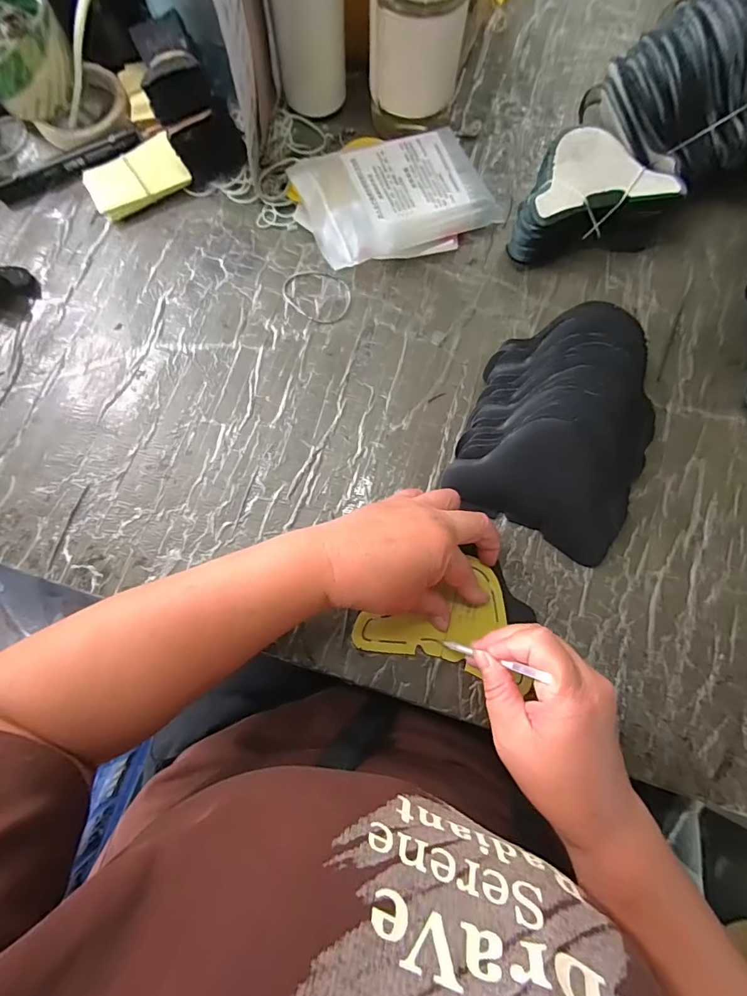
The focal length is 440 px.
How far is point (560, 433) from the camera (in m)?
0.341
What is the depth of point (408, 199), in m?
0.396
